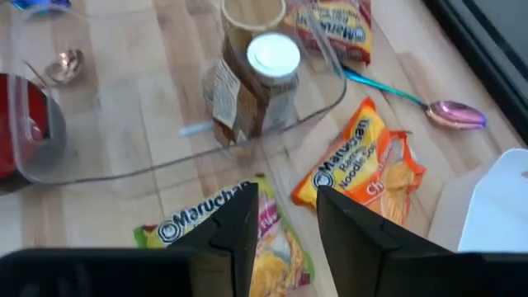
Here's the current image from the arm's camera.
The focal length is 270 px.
Measured sideways from the fingers, the position of the noodle packet seen at (369, 167) is 0.094 m right.
The approach-axis offset between the TCP and the noodle packet seen at (369, 167) is 0.147 m.
Measured along the approach axis, the fingertips are short of the white lid seen at (274, 54) by 0.143 m.
The end effector points straight at the white lid seen at (274, 54) after shifting 0.002 m left and 0.052 m up.
